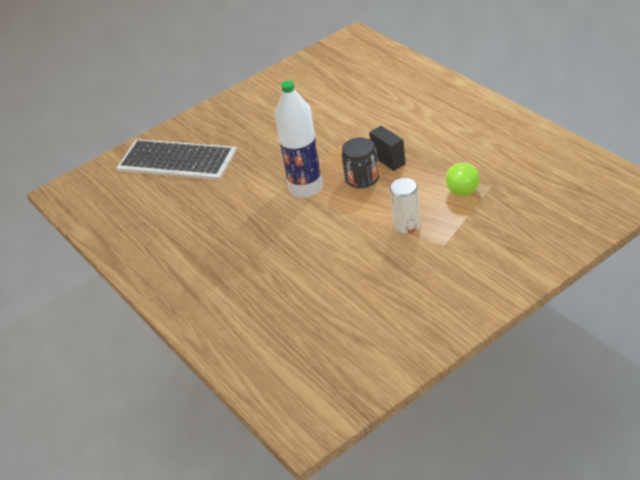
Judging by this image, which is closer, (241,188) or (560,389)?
(241,188)

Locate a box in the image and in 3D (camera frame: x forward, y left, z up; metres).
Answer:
(388, 147), at (2.510, -0.172, 0.232)

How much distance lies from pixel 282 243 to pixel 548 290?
637mm

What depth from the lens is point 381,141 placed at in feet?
8.280

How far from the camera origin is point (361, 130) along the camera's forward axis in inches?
106.29

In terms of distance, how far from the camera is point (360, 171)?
247.1cm

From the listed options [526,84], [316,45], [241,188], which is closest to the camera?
[241,188]

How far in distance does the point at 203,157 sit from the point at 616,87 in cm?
182.0

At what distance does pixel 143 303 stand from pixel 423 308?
25.40 inches

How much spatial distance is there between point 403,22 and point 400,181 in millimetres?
2145

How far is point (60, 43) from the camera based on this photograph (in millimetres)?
4561

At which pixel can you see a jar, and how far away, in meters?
[360, 162], 2.455 meters

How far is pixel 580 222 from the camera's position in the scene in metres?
2.319

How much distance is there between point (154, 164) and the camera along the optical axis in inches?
105.44

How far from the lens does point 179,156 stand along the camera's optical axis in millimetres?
2696

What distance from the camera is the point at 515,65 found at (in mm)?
3949

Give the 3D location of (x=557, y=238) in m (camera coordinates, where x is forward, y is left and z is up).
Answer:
(2.290, -0.543, 0.003)

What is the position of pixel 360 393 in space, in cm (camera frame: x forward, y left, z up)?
(202.9, -8.2, -31.1)

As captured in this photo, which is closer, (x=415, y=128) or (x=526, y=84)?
(x=415, y=128)
